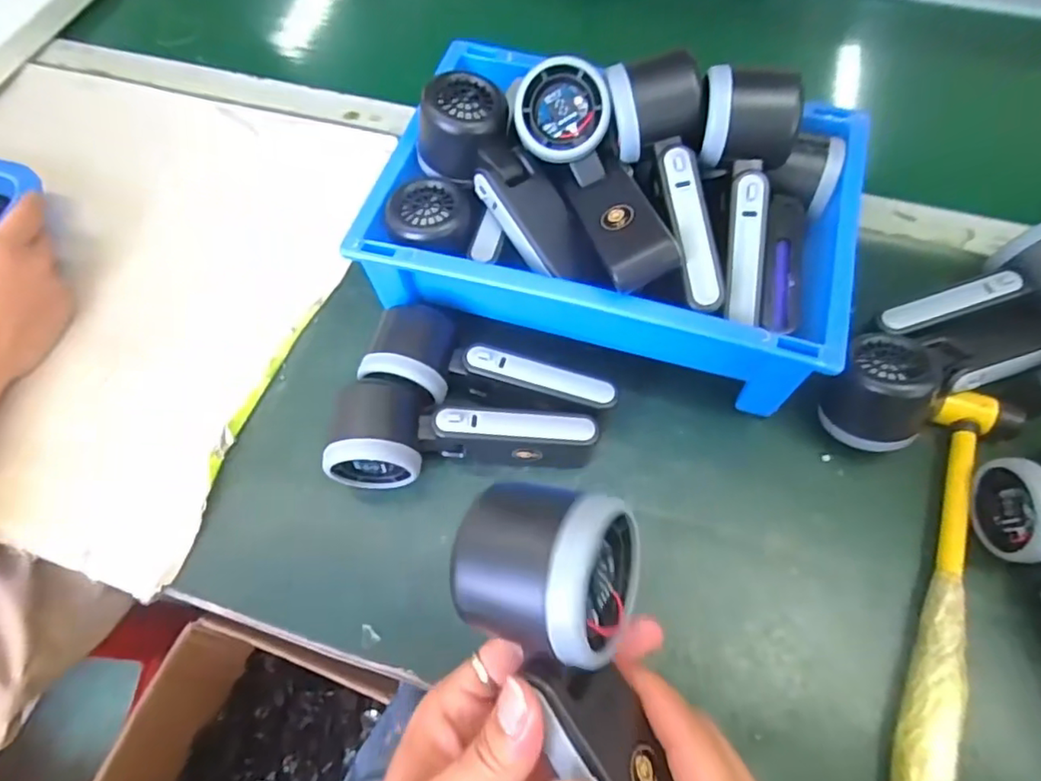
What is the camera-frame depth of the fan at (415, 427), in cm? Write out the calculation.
Opposite edges: (335, 413), (585, 464)
Real size across the line of sight: about 16.3 cm
Size in the image = sqrt((585 - 335)^2 + (464 - 413)^2) = 255 px
Focal length: about 610 px
Distance from the camera = focal length * real size / size in the image = 610 * 16.3 / 255 = 39.0 cm
